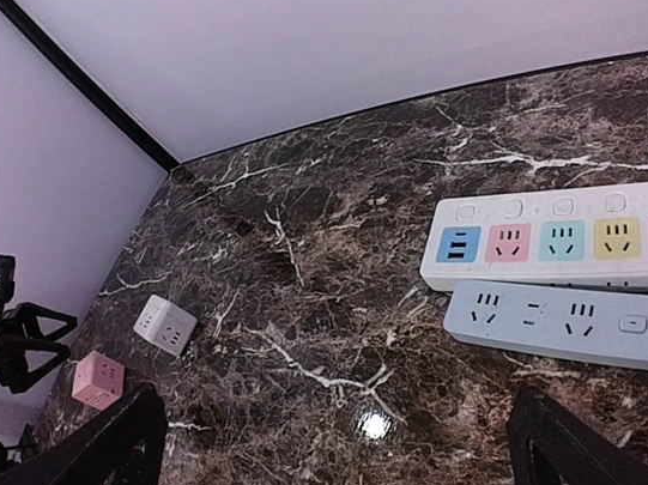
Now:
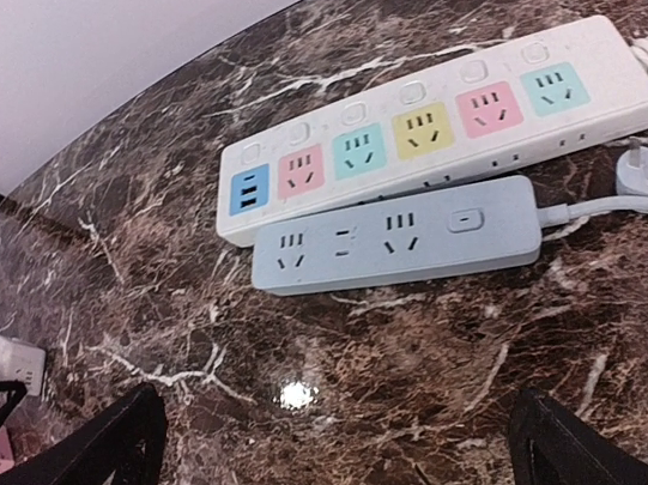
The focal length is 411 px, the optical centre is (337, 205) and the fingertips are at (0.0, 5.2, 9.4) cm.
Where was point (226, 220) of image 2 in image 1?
[432, 265]
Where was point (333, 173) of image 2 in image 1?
[537, 253]
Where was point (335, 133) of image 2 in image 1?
[545, 219]
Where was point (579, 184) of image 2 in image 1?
out of view
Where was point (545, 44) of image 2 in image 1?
out of view
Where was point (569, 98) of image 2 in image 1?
out of view
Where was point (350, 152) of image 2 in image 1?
[554, 239]
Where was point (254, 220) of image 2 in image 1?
[458, 273]
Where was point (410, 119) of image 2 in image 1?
[609, 225]
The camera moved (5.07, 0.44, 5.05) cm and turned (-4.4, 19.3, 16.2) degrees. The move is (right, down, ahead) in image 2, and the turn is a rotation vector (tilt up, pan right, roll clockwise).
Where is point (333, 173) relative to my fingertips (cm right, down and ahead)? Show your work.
Match in image 1: (537, 253)
Lens distortion: too large to triangulate
Depth ≈ 25.6 cm
Right of the camera = (x − centre x) × depth ÷ focal length = (333 − 337) × 25.6 ÷ 411 = -0.2 cm
Down from the camera = (y − centre y) × depth ÷ focal length = (173 − 205) × 25.6 ÷ 411 = -2.0 cm
Offset = (right, down, depth) − fingertips = (-0.2, -2.0, 25.6) − (0.0, 5.2, 9.4) = (-0.2, -7.2, 16.2) cm
Between the fingers? no
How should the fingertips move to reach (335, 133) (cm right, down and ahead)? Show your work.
Match in image 1: (545, 219)
Lens distortion: too large to triangulate
Depth ≈ 26.8 cm
Right of the camera = (x − centre x) × depth ÷ focal length = (335 − 337) × 26.8 ÷ 411 = -0.1 cm
Down from the camera = (y − centre y) × depth ÷ focal length = (133 − 205) × 26.8 ÷ 411 = -4.7 cm
Offset = (right, down, depth) − fingertips = (-0.1, -4.7, 26.8) − (0.0, 5.2, 9.4) = (-0.1, -9.9, 17.4) cm
Between the fingers? no
